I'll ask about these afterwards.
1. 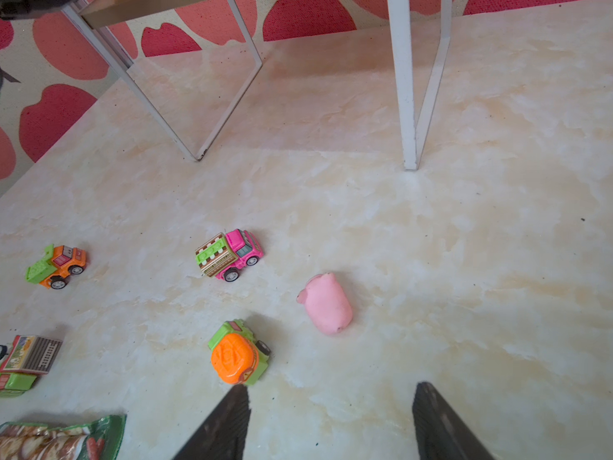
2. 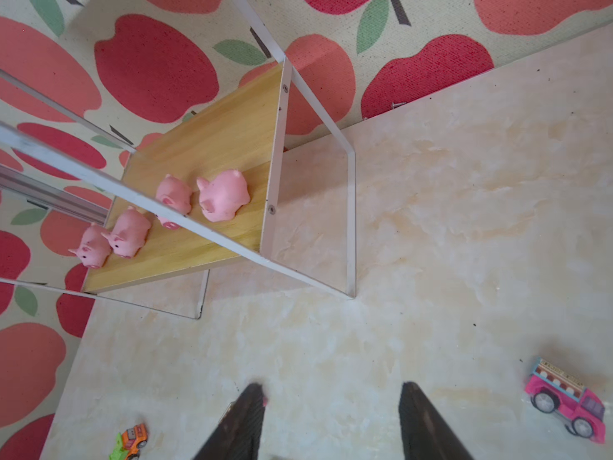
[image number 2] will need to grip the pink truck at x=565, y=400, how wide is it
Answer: 27 millimeters
